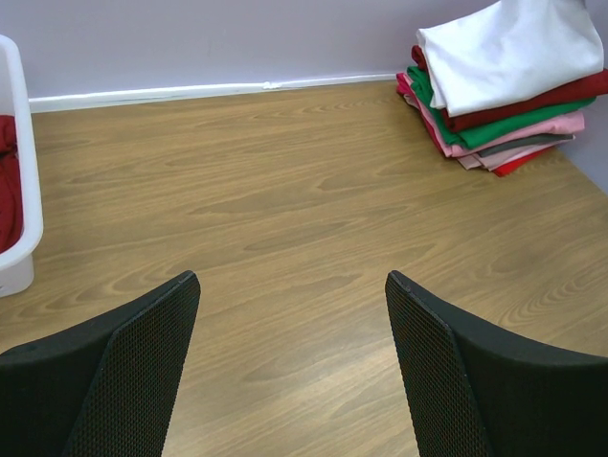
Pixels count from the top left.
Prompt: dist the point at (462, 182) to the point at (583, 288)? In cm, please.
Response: About 23.9 cm, straight-line.

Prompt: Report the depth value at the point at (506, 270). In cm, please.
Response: Roughly 53.8 cm from the viewpoint.

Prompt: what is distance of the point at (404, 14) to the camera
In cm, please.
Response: That's 70.8 cm.

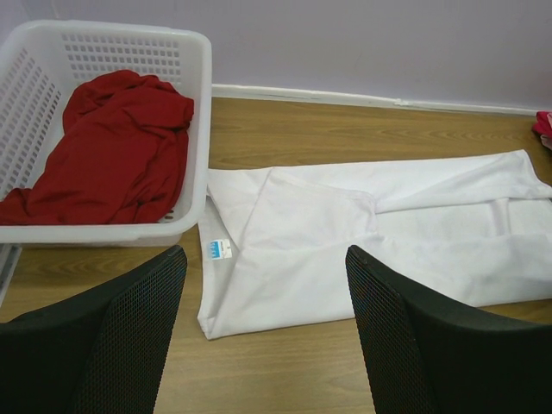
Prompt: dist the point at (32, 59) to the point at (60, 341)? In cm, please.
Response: About 55.0 cm, straight-line.

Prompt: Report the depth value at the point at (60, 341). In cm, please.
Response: Roughly 6.6 cm from the viewpoint.

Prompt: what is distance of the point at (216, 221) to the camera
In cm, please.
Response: That's 45.4 cm.

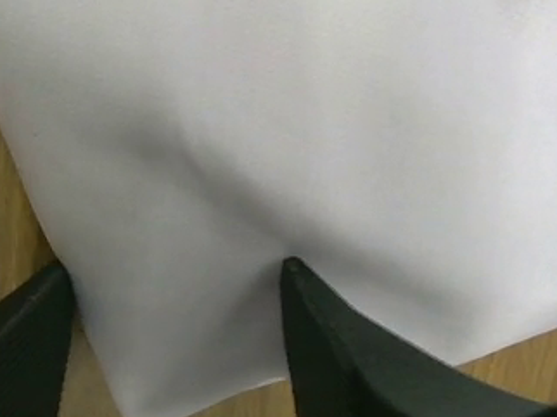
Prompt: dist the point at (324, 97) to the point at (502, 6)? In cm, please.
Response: About 4.3 cm, straight-line.

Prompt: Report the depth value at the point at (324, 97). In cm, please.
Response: Roughly 14.5 cm from the viewpoint.

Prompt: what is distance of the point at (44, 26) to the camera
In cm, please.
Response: That's 12.6 cm.

